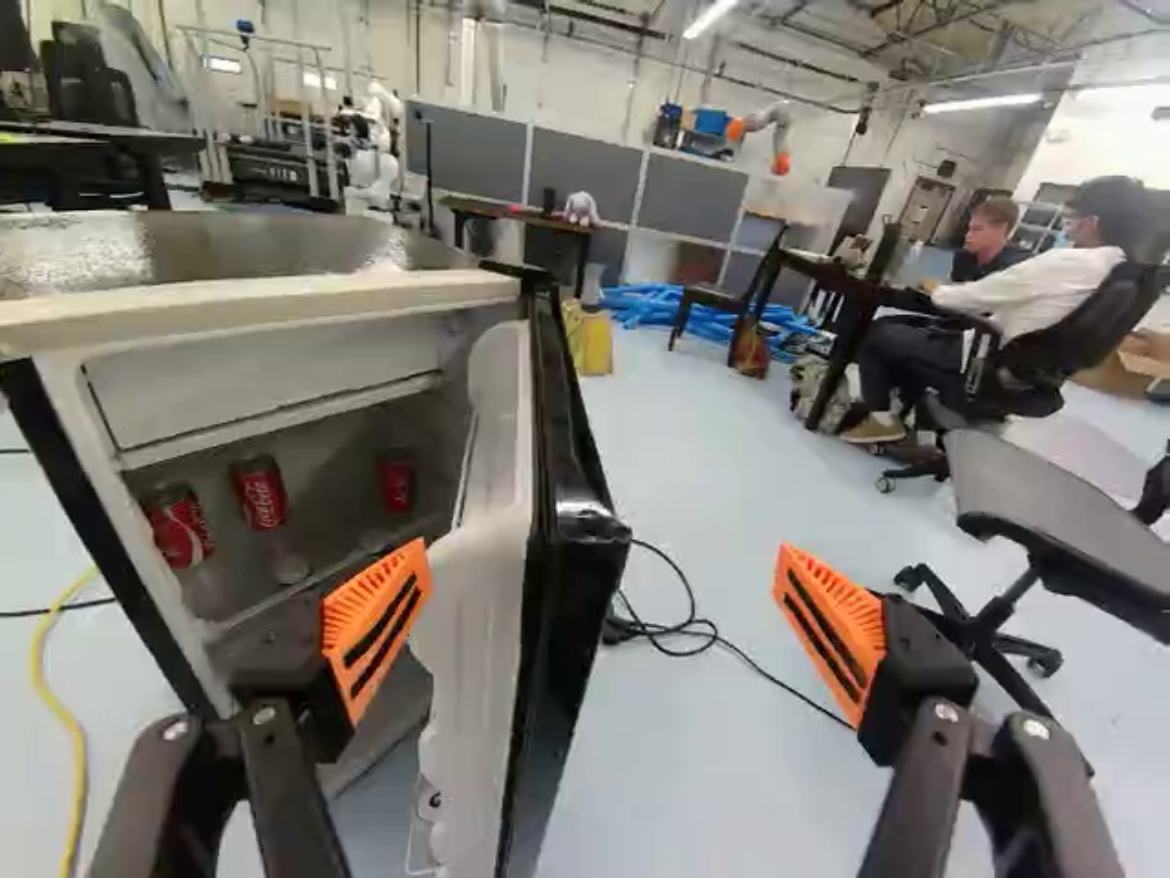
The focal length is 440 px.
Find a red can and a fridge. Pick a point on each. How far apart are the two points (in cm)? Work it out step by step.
Red can: pixel (172, 507), depth ≈ 52.7 cm
Fridge: pixel (339, 364), depth ≈ 49.5 cm
Gap in the image plane ≈ 28.3 cm
Depth gap = 52.7 − 49.5 = 3.2 cm
Distance = √(gap in the image plane² + depth gap²) = √(28.3² + 3.2²) = 28.5 cm
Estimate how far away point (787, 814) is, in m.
0.808
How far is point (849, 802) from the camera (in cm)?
84.2
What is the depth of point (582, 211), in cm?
295.7
